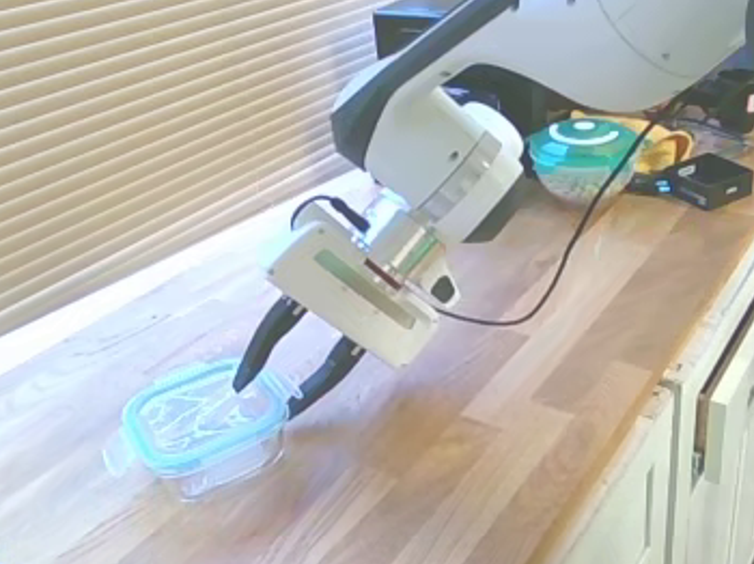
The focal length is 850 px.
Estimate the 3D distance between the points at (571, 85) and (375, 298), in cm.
33.7
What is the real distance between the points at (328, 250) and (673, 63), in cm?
37.7
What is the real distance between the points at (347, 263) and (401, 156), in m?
0.15
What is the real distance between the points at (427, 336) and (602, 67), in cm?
40.0
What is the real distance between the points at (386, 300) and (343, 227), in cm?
8.9
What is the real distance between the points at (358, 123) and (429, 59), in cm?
9.1
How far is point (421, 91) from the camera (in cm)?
66.3
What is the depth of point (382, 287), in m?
0.82
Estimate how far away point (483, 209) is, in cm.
71.0
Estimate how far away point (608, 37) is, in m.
0.54
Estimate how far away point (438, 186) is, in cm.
70.5
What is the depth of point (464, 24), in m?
0.60
